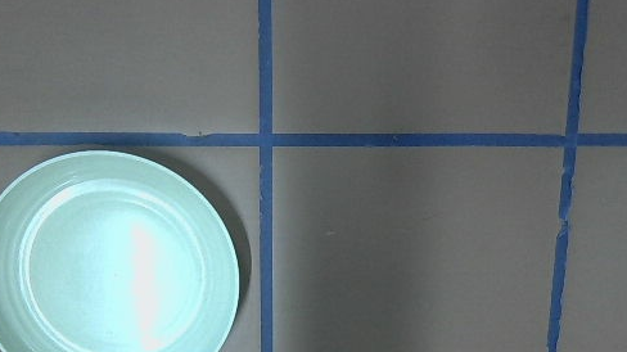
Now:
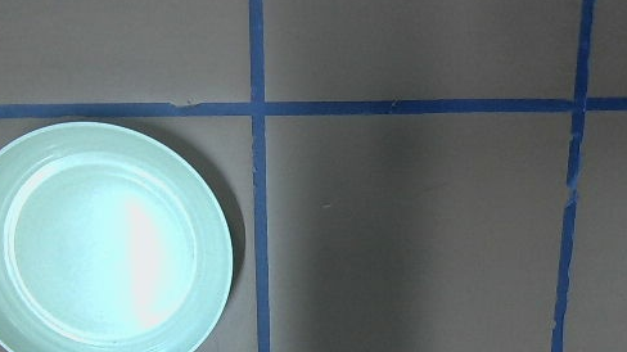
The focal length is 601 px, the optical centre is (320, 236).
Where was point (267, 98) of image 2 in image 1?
[275, 130]
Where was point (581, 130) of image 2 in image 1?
[572, 164]
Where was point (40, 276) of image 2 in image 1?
[52, 297]
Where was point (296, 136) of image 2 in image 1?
[301, 167]
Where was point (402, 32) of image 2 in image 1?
[404, 70]
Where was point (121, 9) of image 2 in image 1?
[138, 45]
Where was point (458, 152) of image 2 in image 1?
[455, 183]
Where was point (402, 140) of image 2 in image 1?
[403, 172]
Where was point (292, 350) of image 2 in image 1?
out of view
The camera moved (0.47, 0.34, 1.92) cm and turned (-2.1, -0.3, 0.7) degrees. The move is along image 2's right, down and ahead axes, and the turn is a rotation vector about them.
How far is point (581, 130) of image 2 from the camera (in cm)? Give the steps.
Same point in image 1: (572, 164)
Lens distortion: small
Corrected for the turn = (572, 164) rotated by (2.1, 0.3, -0.7) degrees = (576, 138)
Parallax in y = 138 - 130 = 8 px, too small to triangulate
Estimated depth ~ 45.0 cm
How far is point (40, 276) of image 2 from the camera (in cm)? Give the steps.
Same point in image 1: (52, 297)
Lens distortion: small
Corrected for the turn = (52, 297) rotated by (2.1, 0.3, -0.7) degrees = (57, 278)
Parallax in x = 57 - 40 = 17 px
Pixels from centre = 57 - 320 = -263 px
Depth = (focal length * move right - pixels from centre * move ahead) / parallax = (601 * 0.47 - (-263) * 1.92) / 17 = (282.47 - (-504.96)) / 17 = 787.43 / 17 = 46.3 cm
